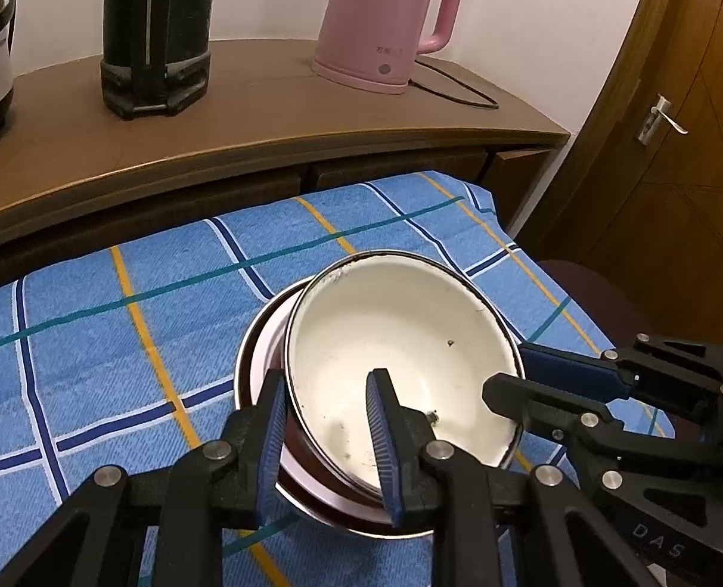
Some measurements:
depth of pixel (39, 116) - 9.1 inches
3D distance between pixel (560, 423) and pixel (377, 398) - 2.8 inches
camera range to pixel (237, 337) - 8.2 inches
